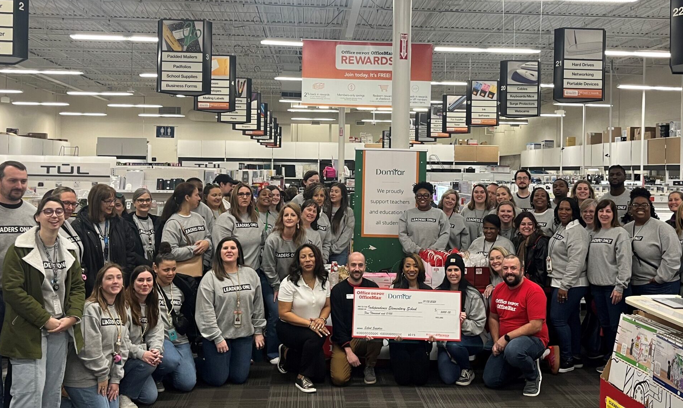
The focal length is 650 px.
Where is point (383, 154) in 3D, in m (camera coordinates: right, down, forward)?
(0.42, -0.50, 6.45)

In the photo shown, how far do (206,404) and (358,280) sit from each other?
1.47m

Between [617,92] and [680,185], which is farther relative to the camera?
[617,92]

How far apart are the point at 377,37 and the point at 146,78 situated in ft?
38.1

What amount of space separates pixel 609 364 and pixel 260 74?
21871 mm

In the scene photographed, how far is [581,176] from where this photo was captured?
1880cm

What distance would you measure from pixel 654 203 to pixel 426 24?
910 cm

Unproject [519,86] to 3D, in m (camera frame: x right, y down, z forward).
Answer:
(3.44, -2.28, 12.38)

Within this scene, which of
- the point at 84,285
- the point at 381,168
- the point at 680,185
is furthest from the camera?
the point at 680,185

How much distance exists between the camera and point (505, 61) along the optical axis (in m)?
12.4

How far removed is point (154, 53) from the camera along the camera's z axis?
2093 cm

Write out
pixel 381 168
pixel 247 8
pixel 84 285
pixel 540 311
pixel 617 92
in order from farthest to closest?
pixel 617 92 > pixel 247 8 > pixel 381 168 > pixel 540 311 > pixel 84 285

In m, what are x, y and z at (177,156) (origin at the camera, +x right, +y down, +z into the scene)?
(-6.47, -1.90, 25.81)

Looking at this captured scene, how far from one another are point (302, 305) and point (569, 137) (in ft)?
68.7

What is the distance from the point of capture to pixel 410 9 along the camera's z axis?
7.40 metres

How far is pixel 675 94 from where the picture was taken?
18806 mm

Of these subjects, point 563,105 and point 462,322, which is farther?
point 563,105

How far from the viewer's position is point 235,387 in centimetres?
508

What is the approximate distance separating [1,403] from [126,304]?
93 cm

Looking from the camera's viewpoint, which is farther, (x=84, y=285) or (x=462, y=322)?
(x=462, y=322)

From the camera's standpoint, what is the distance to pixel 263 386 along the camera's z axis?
5.08 metres

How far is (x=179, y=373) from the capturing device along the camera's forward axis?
4844 mm

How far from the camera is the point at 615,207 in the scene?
218 inches
